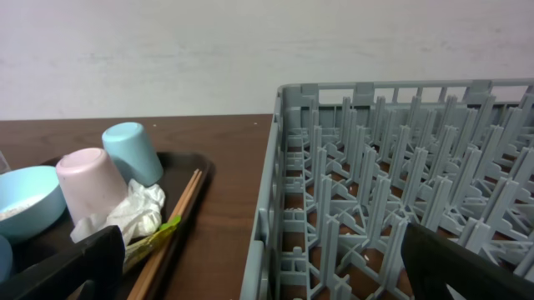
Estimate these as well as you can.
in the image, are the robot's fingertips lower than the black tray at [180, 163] Yes
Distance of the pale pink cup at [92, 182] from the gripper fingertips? Roughly 28.9 cm
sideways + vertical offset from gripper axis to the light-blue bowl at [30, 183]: 33.3 cm to the left and 13.1 cm down
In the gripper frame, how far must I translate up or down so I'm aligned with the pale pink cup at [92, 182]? 9.1 cm down
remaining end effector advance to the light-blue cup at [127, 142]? Roughly 26.4 cm
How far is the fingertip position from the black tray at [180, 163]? Roughly 38.3 cm
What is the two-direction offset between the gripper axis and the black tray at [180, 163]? 14.2 cm to the left and 13.9 cm down
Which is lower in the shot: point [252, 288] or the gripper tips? Point [252, 288]
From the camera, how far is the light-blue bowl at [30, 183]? Roughly 37.9 cm
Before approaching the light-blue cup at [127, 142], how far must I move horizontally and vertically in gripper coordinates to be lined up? 18.9 cm to the left and 7.4 cm down
